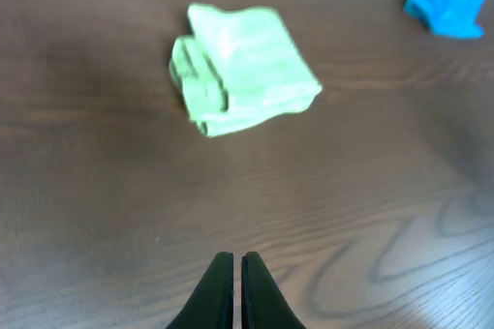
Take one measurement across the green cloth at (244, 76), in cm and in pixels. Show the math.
Physical span ~ 12.1 cm
Edge pixels: (225, 12), (259, 123)
Span in pixels = sqrt((259 - 225)**2 + (123 - 12)**2) = 116 px
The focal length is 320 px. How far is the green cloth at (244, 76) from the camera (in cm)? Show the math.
Distance = focal length * physical span / span in pixels = 320 * 12.1 / 116 = 33.4 cm
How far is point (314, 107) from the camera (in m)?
0.398
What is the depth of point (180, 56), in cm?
30.1
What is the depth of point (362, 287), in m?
0.352
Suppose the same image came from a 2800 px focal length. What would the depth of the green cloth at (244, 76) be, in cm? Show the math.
Distance = focal length * physical span / span in pixels = 2800 * 12.1 / 116 = 292.1 cm
